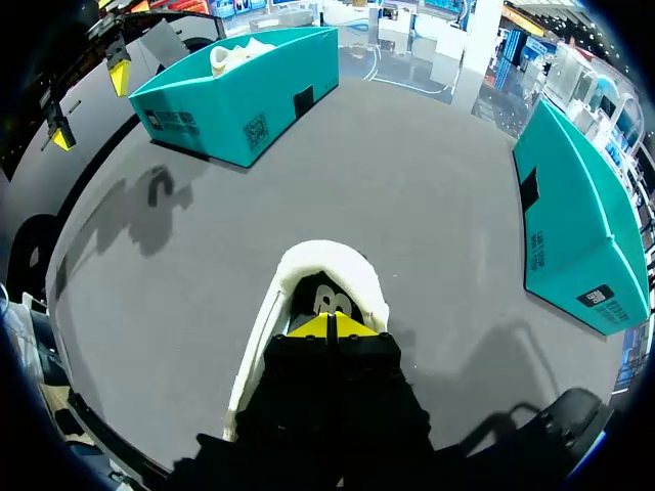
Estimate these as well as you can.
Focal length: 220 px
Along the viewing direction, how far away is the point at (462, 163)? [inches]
Approximately 10.9in

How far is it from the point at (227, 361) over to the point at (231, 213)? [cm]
Approximately 17.0cm

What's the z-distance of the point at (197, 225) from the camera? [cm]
Approximately 23.8cm

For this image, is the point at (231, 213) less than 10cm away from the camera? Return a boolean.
False

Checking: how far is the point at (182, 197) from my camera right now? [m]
Approximately 0.261m

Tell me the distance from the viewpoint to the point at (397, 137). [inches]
Approximately 11.8in

